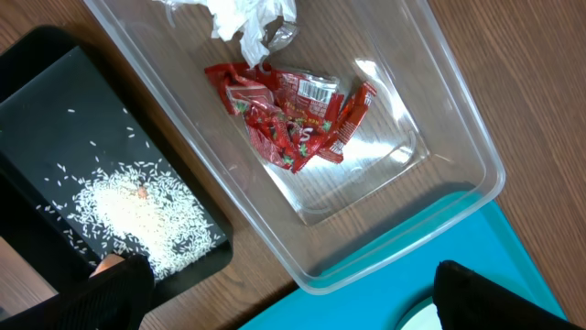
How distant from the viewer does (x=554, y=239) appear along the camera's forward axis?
13.78 inches

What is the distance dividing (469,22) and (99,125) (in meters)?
0.38

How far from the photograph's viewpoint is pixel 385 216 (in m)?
0.34

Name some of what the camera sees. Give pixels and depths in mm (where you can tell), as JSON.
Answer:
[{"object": "napkin", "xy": [248, 19], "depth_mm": 235}, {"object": "black tray", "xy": [55, 120], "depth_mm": 300}, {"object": "clear tub", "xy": [439, 120]}]

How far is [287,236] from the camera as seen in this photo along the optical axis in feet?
1.12

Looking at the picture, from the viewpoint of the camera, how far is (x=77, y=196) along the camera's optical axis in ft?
1.05

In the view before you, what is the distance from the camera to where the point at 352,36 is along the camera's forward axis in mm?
289

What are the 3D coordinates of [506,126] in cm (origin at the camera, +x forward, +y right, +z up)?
(31.5, 22.8, 4.2)

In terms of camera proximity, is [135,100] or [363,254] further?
[363,254]

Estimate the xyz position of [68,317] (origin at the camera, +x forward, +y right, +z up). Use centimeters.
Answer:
(6.1, -4.7, -3.1)

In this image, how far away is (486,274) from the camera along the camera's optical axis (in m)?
0.36

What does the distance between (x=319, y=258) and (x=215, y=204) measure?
0.14 metres

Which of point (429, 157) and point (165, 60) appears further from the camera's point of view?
point (429, 157)

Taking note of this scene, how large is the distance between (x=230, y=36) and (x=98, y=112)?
16.0 cm

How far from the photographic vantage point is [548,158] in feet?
1.06

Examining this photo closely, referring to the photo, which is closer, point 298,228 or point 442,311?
point 442,311

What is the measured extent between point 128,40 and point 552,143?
1.362ft

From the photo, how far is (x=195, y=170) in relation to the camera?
321 mm
